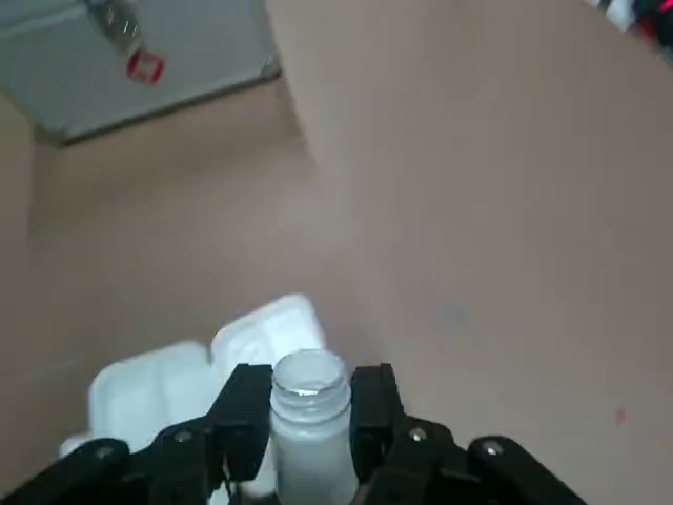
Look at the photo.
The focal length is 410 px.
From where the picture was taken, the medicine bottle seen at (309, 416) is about 119 mm away.
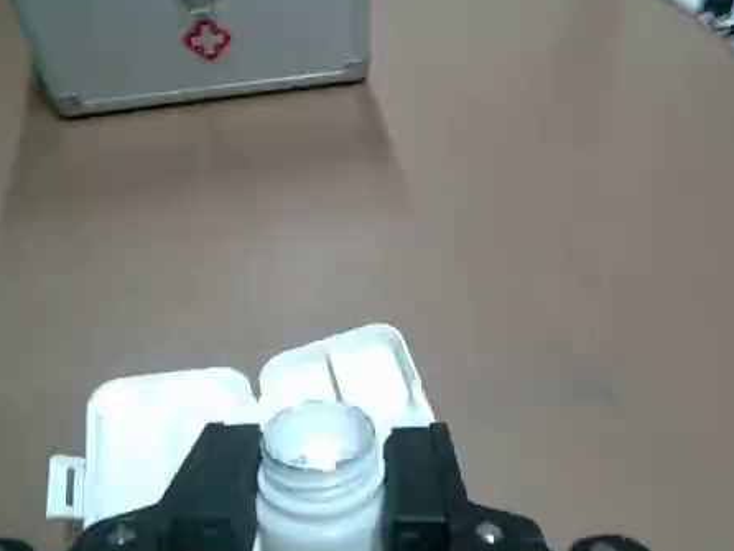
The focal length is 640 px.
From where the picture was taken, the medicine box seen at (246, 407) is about 305 mm away.
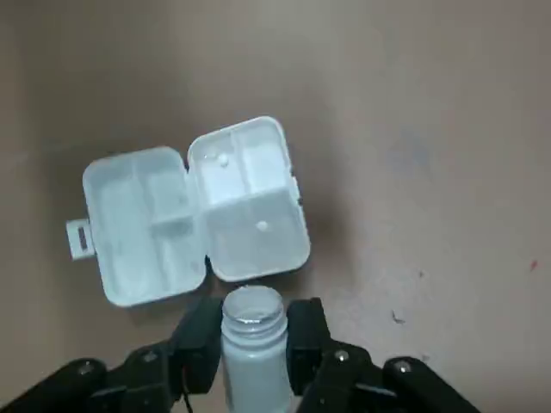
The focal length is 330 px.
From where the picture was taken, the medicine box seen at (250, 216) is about 237 mm away.
